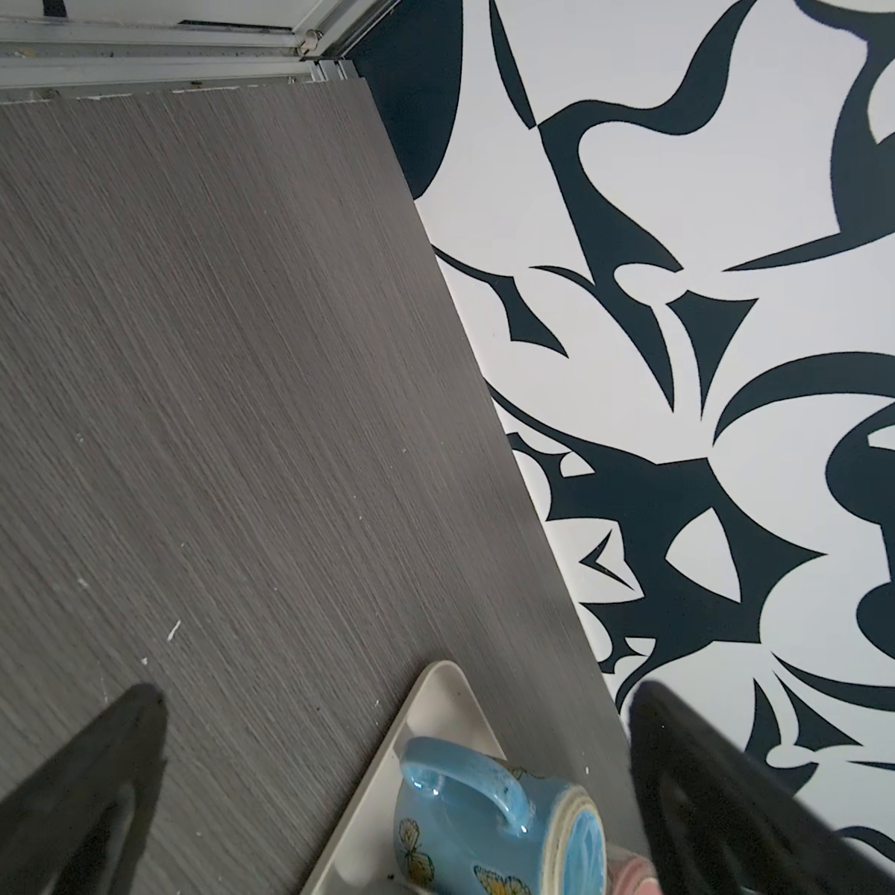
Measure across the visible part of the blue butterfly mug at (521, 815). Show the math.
Real span ≈ 13.1 cm
Edge pixels: (394, 815), (599, 815)
Span in pixels = 599 - 394 = 205 px
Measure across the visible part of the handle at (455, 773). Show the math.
Real span ≈ 8.0 cm
Edge pixels: (404, 751), (530, 806)
Span in pixels = √((530 - 404)² + (806 - 751)²) = 137 px
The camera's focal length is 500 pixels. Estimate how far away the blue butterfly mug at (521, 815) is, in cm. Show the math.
Distance = focal length × real span / span in pixels = 500 × 13.1 / 205 = 32.0 cm
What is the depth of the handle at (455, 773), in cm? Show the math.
Distance = focal length × real span / span in pixels = 500 × 8.0 / 137 = 29.2 cm
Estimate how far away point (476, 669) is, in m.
0.441
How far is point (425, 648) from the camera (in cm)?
39.5
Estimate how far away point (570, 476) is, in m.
0.568
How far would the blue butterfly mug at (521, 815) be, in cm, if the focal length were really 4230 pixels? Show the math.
Distance = focal length × real span / span in pixels = 4230 × 13.1 / 205 = 270.3 cm
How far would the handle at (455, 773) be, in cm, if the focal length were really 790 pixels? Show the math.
Distance = focal length × real span / span in pixels = 790 × 8.0 / 137 = 46.1 cm
